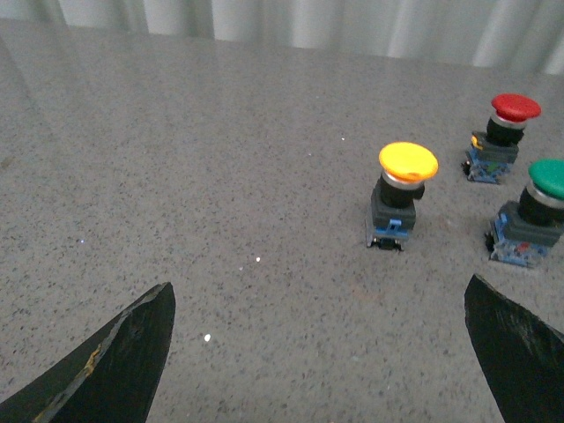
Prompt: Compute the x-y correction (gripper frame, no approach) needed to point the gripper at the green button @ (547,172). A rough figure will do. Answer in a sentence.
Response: To center the green button @ (547,172) on the tool axis, the gripper moves 0.17 m to the right and 0.02 m down.

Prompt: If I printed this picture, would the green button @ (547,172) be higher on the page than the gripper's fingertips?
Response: Yes.

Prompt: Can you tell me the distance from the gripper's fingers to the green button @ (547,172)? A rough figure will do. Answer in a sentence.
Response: The gap between the jaw tips and the green button @ (547,172) is about 0.22 m.

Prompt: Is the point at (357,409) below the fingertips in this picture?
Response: Yes.

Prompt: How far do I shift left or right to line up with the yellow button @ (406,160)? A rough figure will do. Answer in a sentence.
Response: Measured sideways from the fingers, the position of the yellow button @ (406,160) is 0.08 m to the right.

